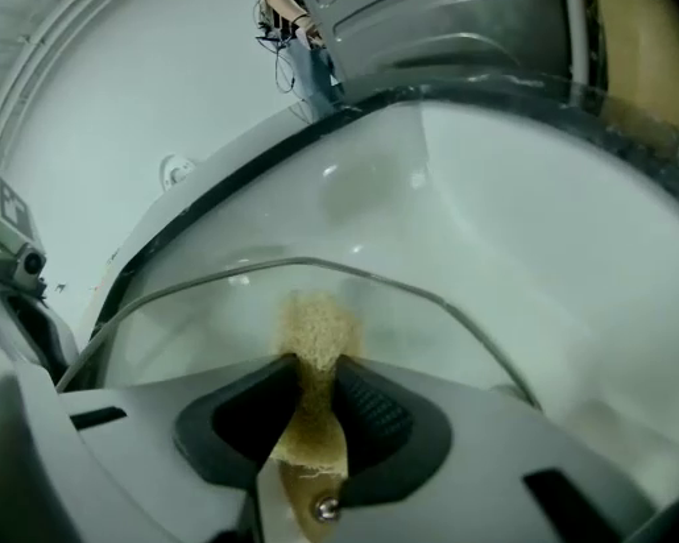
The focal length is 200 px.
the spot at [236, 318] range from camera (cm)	15.6
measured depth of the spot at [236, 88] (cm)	119.0
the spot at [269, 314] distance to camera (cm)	16.0
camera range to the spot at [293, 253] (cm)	16.5
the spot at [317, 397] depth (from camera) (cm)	10.1
